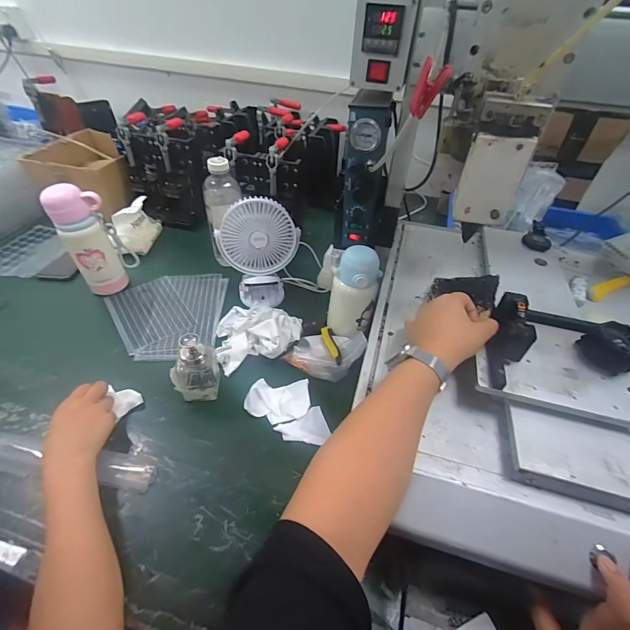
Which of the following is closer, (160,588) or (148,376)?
(160,588)

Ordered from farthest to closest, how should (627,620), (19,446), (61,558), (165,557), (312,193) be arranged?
(312,193) → (19,446) → (165,557) → (61,558) → (627,620)

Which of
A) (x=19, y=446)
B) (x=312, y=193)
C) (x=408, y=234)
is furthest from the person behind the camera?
(x=312, y=193)

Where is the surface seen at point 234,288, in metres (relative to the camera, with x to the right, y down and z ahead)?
(-0.174, -0.058, 0.731)

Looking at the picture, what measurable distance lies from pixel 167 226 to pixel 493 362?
0.84m

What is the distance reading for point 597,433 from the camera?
1.127ft

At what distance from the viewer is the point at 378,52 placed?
1.451 ft

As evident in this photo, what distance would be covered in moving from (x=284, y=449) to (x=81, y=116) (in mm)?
1199

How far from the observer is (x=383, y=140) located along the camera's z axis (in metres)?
0.50

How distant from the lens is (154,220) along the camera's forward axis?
2.901 ft

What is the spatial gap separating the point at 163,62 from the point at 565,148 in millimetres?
1217

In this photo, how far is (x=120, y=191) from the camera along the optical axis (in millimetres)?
897

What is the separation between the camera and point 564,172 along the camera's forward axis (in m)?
0.78

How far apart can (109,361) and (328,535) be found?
49.2 centimetres

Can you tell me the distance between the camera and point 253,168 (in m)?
0.78

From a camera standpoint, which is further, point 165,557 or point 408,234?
point 408,234

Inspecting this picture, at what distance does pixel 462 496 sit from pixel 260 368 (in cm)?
36.8

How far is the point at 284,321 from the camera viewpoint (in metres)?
0.64

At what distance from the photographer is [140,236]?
0.80 meters

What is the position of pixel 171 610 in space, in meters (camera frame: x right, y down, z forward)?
(-0.153, 0.316, 0.364)

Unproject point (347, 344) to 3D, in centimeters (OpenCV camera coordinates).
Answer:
(5.9, 5.3, 60.2)

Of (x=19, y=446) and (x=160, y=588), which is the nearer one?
(x=160, y=588)

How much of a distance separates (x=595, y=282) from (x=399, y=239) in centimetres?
32.4
